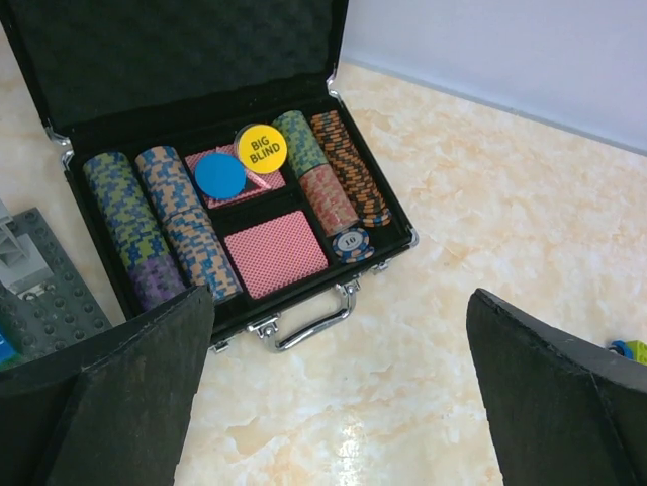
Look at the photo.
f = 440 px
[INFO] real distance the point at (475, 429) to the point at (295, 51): 0.449 m
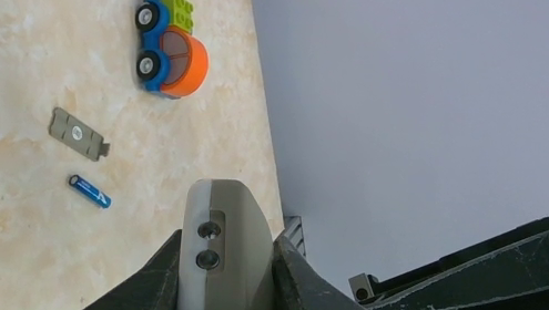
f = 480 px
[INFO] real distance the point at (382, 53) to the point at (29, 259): 0.604 m
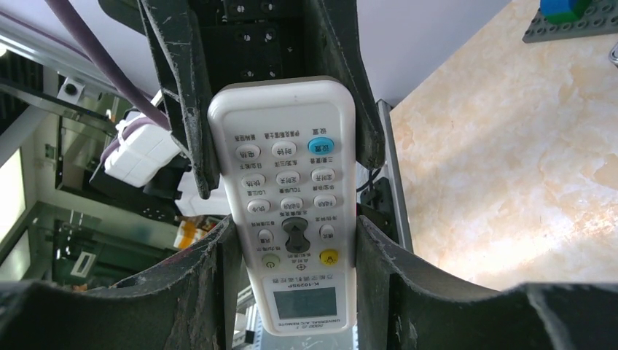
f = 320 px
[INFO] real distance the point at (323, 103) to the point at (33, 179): 5.188 m
